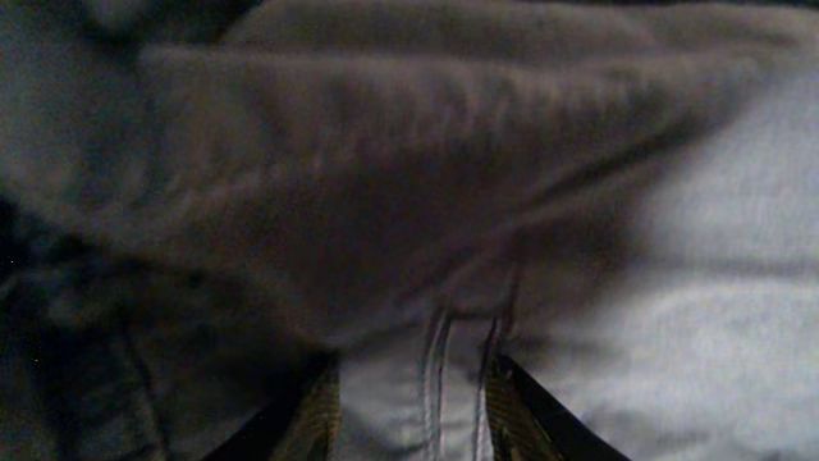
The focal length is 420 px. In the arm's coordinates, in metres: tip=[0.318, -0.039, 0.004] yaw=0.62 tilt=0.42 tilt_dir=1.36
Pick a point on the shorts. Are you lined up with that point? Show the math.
Shorts: at (435, 256)
Spot straight below the gripper: (404, 372)
Offset right in the image ~ 0.009 m
Offset up in the image ~ 0.027 m
Image right, in the arm's axes = (cos(yaw), sin(yaw)) = (cos(0.62), sin(0.62)) = (0.814, 0.581)
Image up, in the arm's axes = (-sin(yaw), cos(yaw)) = (-0.581, 0.814)
Move = offset right * image right + offset up * image up = 0.009 * (0.814, 0.581) + 0.027 * (-0.581, 0.814) = (-0.008, 0.027) m
New position = tip + move = (0.318, -0.039) + (-0.008, 0.027) = (0.310, -0.012) m
Length of the move = sqrt((-0.008)**2 + 0.027**2) = 0.028 m
Lined up (within 0.02 m)? 0.028 >= 0.02, so no
